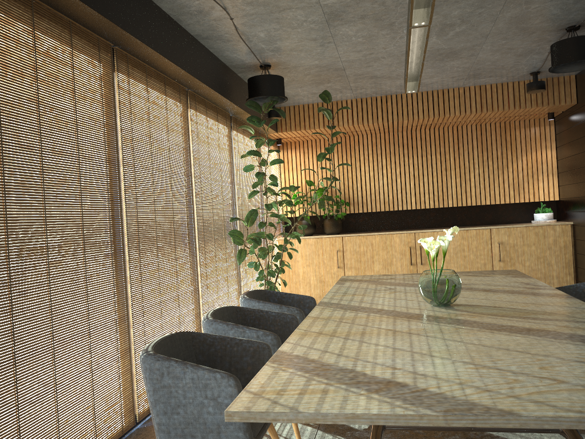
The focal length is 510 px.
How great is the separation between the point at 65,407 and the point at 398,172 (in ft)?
23.6

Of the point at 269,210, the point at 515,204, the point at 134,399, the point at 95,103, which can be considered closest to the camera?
the point at 95,103

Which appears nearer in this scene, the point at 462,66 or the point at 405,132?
the point at 462,66

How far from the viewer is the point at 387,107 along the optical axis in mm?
8745

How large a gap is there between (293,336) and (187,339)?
2.43ft

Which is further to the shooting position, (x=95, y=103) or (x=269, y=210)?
(x=269, y=210)

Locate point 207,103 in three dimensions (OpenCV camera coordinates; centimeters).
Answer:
(-102, -139, 607)

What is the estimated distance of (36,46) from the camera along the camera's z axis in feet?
10.4

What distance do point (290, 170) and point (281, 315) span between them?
5849mm

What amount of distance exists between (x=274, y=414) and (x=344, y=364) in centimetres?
59

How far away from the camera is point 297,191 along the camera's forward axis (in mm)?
9672

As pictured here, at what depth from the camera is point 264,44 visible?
18.0 ft

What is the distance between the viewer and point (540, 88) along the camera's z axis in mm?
7212

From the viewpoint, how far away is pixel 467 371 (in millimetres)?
2064

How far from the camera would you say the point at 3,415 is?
8.96 ft

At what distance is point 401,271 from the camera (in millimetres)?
8670

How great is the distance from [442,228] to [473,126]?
1888 millimetres

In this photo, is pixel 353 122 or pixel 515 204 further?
pixel 515 204

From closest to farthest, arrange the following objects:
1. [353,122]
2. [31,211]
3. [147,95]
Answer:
[31,211] < [147,95] < [353,122]

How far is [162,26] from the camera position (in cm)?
441

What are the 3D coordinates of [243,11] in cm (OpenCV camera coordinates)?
(-45, -188, 458)

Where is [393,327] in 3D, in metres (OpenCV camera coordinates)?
(0.59, 0.63, 2.94)

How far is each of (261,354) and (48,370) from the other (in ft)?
4.28
